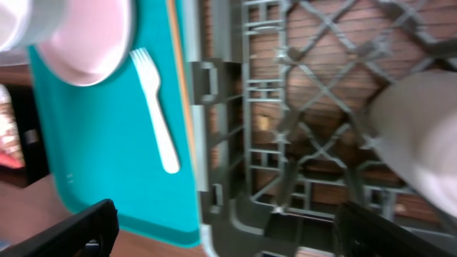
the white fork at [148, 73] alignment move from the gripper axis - Left: 9.7cm, up: 1.3cm
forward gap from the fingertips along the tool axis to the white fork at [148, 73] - 21.2cm
